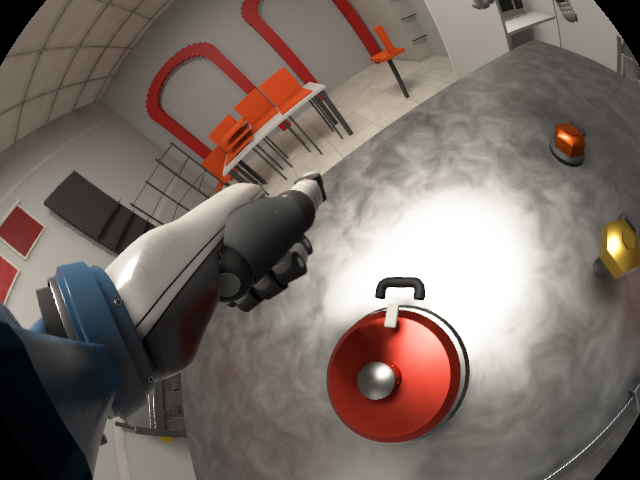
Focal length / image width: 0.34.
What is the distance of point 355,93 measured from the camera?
103.27 inches

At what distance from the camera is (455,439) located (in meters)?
0.128

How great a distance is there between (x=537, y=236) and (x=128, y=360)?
1.140 ft

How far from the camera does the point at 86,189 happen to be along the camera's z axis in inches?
49.04

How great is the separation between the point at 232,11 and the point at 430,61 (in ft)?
9.812

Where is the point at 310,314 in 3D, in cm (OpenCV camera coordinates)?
(-1.4, 11.3, 31.9)

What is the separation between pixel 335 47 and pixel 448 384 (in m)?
4.161

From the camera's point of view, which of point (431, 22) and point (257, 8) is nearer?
point (431, 22)

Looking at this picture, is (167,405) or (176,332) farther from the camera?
(167,405)

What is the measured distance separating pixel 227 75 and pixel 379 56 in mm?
2266

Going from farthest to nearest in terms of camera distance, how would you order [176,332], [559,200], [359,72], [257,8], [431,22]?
[359,72], [257,8], [431,22], [559,200], [176,332]

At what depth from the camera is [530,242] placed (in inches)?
6.89

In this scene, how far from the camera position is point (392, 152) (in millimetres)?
381

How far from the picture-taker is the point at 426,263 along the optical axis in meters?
0.253

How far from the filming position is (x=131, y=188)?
1.994m

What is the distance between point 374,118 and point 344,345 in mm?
2345

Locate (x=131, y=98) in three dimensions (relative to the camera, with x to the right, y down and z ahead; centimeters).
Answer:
(-310.4, -233.0, 210.3)

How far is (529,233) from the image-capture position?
17.9cm

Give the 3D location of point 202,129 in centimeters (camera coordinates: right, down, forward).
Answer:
(-198.8, -186.9, 301.7)

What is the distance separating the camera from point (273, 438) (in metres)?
0.235

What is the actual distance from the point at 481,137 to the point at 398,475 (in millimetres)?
498

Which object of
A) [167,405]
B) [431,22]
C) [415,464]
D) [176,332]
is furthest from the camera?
[431,22]
